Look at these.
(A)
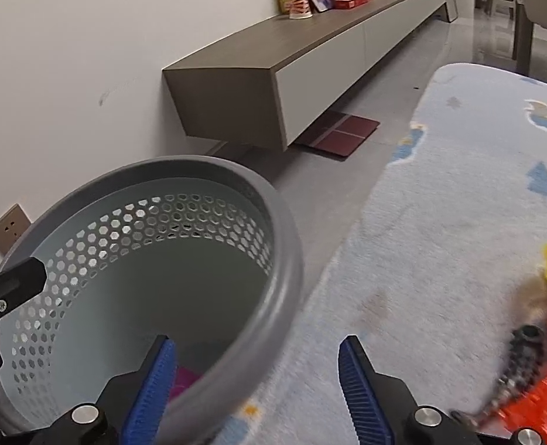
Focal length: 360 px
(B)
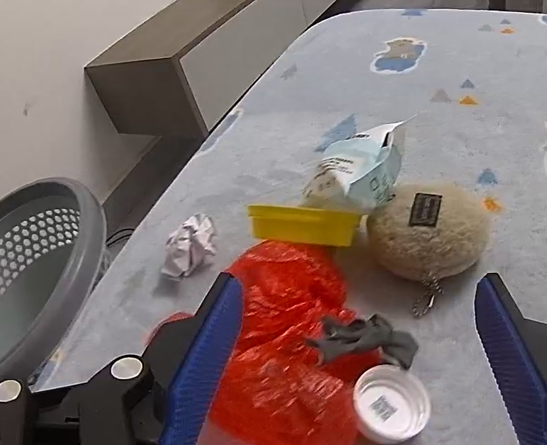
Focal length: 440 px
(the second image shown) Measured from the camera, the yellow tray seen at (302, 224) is 24 centimetres away.
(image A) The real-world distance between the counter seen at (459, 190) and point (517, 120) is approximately 18 centimetres.
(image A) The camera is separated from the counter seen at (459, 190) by 26 centimetres.
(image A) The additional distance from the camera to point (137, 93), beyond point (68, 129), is 12 centimetres.
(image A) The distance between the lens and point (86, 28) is 62 centimetres.
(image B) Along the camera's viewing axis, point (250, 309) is 21 centimetres out.
